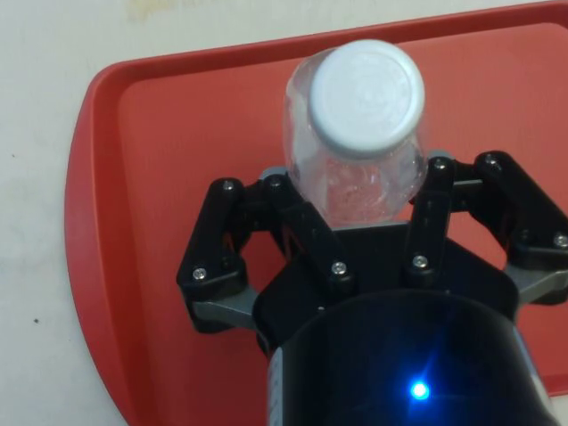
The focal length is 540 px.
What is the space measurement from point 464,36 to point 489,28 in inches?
0.73

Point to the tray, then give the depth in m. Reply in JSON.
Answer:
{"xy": [134, 195], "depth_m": 0.381}

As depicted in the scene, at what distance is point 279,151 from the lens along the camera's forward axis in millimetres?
380

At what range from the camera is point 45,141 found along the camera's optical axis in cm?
38.6

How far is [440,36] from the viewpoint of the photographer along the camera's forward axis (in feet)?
1.251

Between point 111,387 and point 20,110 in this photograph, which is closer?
point 111,387

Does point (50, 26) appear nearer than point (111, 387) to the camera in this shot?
No

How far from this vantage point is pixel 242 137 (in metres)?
0.381

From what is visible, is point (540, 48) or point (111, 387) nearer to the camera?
point (111, 387)

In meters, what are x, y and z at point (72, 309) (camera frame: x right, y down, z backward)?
(-0.147, 0.067, -0.380)

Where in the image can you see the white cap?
(366, 86)

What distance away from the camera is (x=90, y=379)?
37.7cm

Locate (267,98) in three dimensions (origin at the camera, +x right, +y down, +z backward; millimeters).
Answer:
(-12, -80, -382)

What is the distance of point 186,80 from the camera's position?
0.385 metres

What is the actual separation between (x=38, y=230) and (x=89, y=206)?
54 mm

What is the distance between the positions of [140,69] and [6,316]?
0.196 meters

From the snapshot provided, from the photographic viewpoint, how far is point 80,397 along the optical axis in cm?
37.7

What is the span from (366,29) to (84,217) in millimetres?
227

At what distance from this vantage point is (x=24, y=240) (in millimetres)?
383
